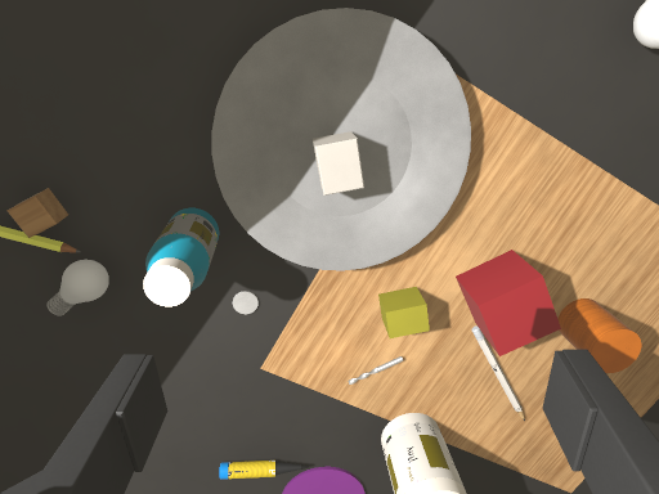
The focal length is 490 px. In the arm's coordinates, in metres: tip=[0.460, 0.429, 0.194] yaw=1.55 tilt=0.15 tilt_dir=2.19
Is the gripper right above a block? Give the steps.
Block: at (339, 162)
Spot straight below the gripper: (303, 158)
Gap right in the picture ≈ 0.025 m
Gap up in the picture ≈ 0.004 m
Picture right, in the arm's axes = (cos(yaw), sin(yaw)) = (cos(1.55), sin(1.55)) = (0.021, 1.000)
Picture up, in the arm's axes = (-sin(yaw), cos(yaw)) = (-1.000, 0.021)
Move = gap right · picture right + gap up · picture up = 0.025 · (0.021, 1.000) + 0.004 · (-1.000, 0.021) = (-0.003, 0.025) m
Target = tip + move = (0.460, 0.429) + (-0.003, 0.025) = (0.457, 0.454) m
Distance to move = √((-0.003)² + 0.025²) = 0.025 m
Lined up (within 0.02 m)? 0.025 ≥ 0.02, so no
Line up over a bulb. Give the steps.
Bulb: at (79, 286)
Spot straight below the gripper: (303, 158)
Gap right in the picture ≈ -0.184 m
Gap up in the picture ≈ -0.086 m
Picture right, in the arm's axes = (cos(yaw), sin(yaw)) = (cos(1.55), sin(1.55)) = (0.021, 1.000)
Picture up, in the arm's axes = (-sin(yaw), cos(yaw)) = (-1.000, 0.021)
Move = gap right · picture right + gap up · picture up = -0.184 · (0.021, 1.000) + (-0.086) · (-1.000, 0.021) = (0.082, -0.186) m
Target = tip + move = (0.460, 0.429) + (0.082, -0.186) = (0.542, 0.243) m
Distance to move = √(0.082² + (-0.186)²) = 0.203 m
Lined up before the move (within 0.02 m)? 0.203 ≥ 0.02, so no
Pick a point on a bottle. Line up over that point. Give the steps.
Bottle: at (180, 256)
Spot straight below the gripper: (303, 158)
Gap right in the picture ≈ -0.089 m
Gap up in the picture ≈ -0.045 m
Picture right, in the arm's axes = (cos(yaw), sin(yaw)) = (cos(1.55), sin(1.55)) = (0.021, 1.000)
Picture up, in the arm's axes = (-sin(yaw), cos(yaw)) = (-1.000, 0.021)
Move = gap right · picture right + gap up · picture up = -0.089 · (0.021, 1.000) + (-0.045) · (-1.000, 0.021) = (0.043, -0.090) m
Target = tip + move = (0.460, 0.429) + (0.043, -0.090) = (0.503, 0.339) m
Distance to move = √(0.043² + (-0.090)²) = 0.100 m
Lined up before the move (within 0.02 m)? 0.100 ≥ 0.02, so no
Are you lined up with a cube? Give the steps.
Cube: at (509, 301)
Spot straight below the gripper: (303, 158)
Gap right in the picture ≈ 0.160 m
Gap up in the picture ≈ -0.116 m
Picture right, in the arm's axes = (cos(yaw), sin(yaw)) = (cos(1.55), sin(1.55)) = (0.021, 1.000)
Picture up, in the arm's axes = (-sin(yaw), cos(yaw)) = (-1.000, 0.021)
Move = gap right · picture right + gap up · picture up = 0.160 · (0.021, 1.000) + (-0.116) · (-1.000, 0.021) = (0.119, 0.158) m
Target = tip + move = (0.460, 0.429) + (0.119, 0.158) = (0.579, 0.587) m
Distance to move = √(0.119² + 0.158²) = 0.198 m
Lined up (within 0.02 m)? 0.198 ≥ 0.02, so no
